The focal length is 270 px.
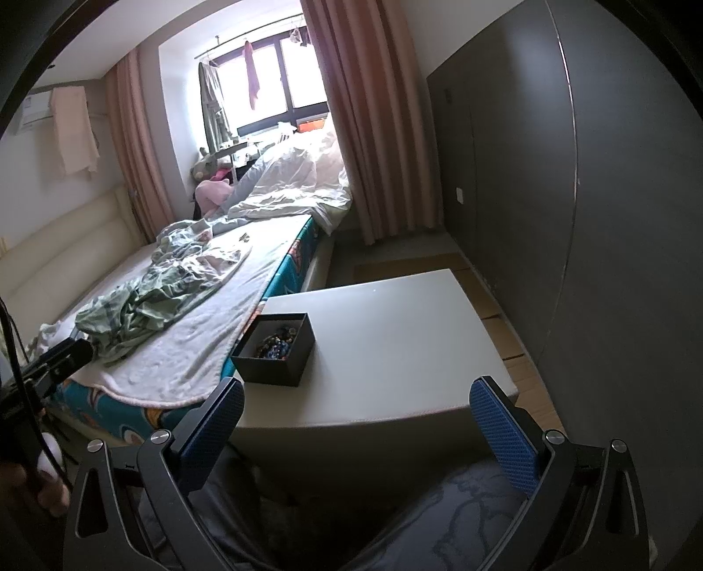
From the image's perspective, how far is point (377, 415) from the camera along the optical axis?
0.328 meters

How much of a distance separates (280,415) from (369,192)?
1.612 m

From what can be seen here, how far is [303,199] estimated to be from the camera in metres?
1.427

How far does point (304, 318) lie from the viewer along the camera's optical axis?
0.448 meters

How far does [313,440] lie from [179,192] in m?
2.390

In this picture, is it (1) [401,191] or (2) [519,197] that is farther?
(1) [401,191]

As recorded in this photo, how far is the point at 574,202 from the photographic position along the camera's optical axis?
1.577 feet

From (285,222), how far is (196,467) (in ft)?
4.259

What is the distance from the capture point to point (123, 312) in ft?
1.886

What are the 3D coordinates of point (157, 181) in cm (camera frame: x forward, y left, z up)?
(169.0, 170.0, 104.1)

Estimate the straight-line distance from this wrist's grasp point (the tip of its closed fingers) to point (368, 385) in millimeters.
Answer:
262

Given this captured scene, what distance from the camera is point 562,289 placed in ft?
2.002

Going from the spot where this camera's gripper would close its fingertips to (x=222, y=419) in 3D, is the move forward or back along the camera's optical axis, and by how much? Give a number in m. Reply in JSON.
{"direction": "back", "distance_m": 0.043}

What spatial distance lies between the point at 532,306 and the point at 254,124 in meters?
3.002

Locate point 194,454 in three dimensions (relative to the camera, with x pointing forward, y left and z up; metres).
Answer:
(0.064, 0.050, -0.048)

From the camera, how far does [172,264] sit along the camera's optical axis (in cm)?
85.3

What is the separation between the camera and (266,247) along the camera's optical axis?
0.979 metres

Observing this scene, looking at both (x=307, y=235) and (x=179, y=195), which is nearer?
(x=307, y=235)

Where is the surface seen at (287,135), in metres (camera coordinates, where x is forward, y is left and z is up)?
(2.278, 0.674, 1.667)

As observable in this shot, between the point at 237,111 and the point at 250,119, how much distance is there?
18.7 cm

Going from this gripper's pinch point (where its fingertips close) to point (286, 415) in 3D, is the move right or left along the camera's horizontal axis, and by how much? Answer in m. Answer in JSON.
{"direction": "left", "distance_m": 0.097}

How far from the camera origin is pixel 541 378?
752mm

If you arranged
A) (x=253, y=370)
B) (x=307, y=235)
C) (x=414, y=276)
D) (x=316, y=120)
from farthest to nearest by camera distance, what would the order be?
1. (x=316, y=120)
2. (x=307, y=235)
3. (x=414, y=276)
4. (x=253, y=370)

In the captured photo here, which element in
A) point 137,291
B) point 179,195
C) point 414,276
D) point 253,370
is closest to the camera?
point 253,370

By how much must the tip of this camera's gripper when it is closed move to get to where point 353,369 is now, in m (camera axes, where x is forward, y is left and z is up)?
(0.281, 0.003, -0.067)

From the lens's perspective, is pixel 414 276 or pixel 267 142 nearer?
pixel 414 276

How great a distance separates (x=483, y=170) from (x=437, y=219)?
2.844ft
